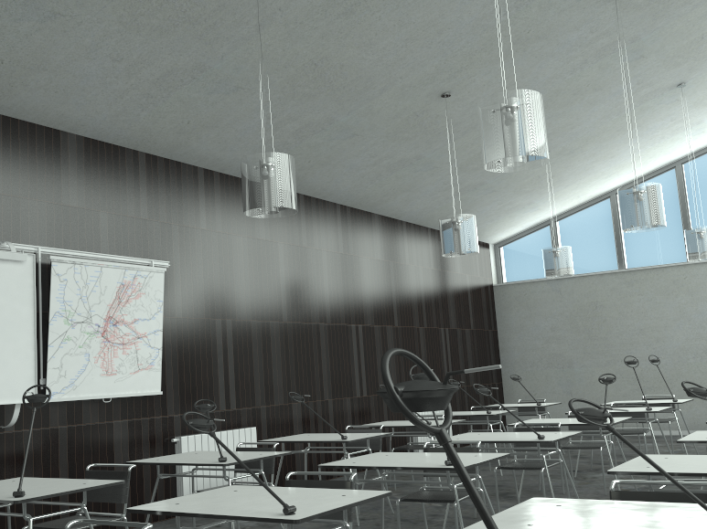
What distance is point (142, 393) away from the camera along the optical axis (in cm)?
676

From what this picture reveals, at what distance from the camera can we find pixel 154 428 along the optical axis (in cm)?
692

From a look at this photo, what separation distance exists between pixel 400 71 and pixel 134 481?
427 centimetres

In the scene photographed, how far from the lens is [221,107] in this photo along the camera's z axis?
7009 millimetres

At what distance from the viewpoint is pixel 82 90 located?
20.2ft

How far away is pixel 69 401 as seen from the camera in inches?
245

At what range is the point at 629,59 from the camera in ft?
28.6

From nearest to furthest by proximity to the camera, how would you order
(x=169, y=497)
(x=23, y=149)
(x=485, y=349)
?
(x=23, y=149), (x=169, y=497), (x=485, y=349)

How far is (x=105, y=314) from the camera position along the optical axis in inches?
254

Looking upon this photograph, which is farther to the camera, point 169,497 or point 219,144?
point 219,144

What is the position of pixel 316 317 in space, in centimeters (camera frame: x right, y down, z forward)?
(-42, 61, 923)

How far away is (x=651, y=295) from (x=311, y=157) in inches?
258

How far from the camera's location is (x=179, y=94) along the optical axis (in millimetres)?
6614

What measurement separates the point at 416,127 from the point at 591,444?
3639 mm

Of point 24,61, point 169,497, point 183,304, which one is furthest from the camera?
point 183,304

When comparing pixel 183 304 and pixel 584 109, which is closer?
pixel 183 304

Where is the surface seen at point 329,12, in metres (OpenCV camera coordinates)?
(-0.18, -1.92, 6.23)

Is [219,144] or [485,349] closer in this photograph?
[219,144]

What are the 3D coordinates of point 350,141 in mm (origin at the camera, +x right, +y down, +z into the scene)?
(-31, -1277, 8435)

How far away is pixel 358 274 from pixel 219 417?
314 centimetres

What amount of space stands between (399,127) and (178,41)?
3.09m

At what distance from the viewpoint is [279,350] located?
28.1ft

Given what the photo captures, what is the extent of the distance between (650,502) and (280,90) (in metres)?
5.08
